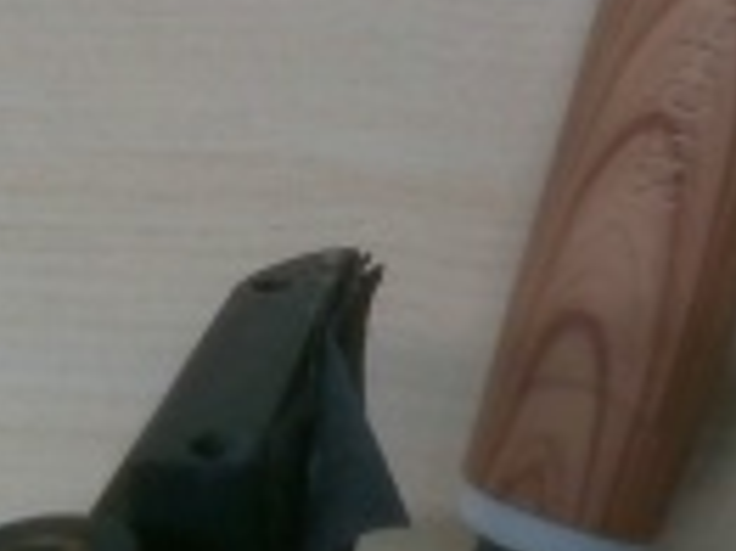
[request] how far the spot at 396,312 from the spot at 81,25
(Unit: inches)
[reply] 2.1 inches
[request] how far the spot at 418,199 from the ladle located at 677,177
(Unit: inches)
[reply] 1.4 inches
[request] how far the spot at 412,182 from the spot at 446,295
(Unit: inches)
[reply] 0.6 inches
